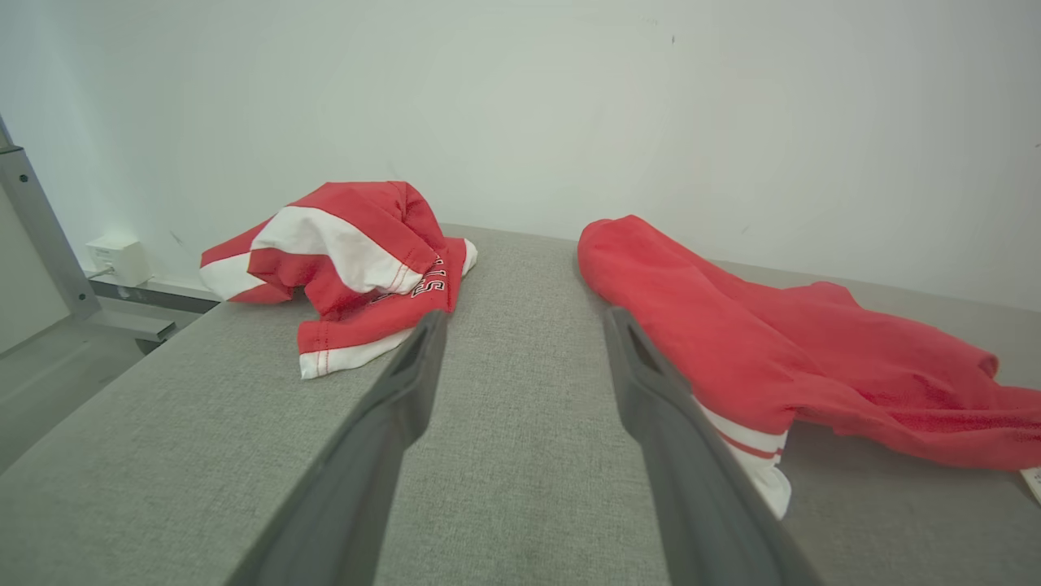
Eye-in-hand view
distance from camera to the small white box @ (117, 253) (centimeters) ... 74
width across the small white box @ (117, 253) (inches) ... 4
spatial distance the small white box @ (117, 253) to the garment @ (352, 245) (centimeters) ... 82
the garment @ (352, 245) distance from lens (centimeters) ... 28
